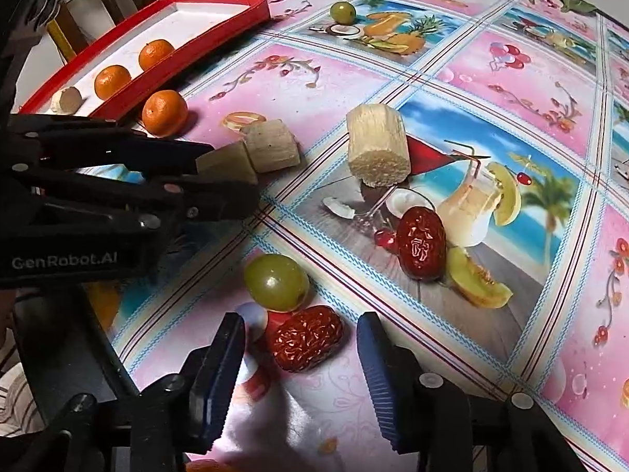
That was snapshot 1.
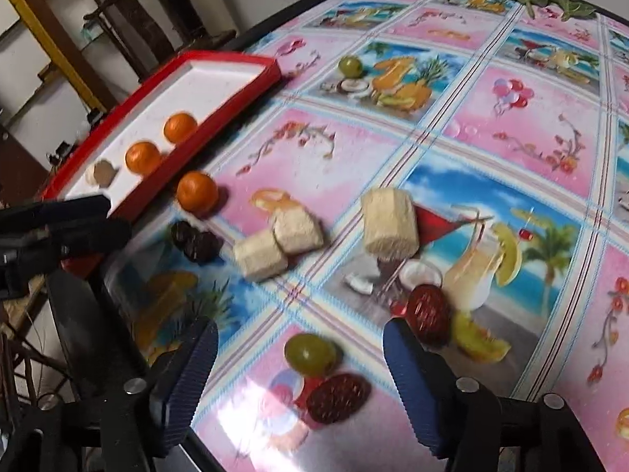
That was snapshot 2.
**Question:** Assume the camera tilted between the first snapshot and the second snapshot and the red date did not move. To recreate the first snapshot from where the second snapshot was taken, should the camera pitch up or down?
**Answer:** Down.

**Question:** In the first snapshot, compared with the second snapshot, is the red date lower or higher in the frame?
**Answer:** Higher.

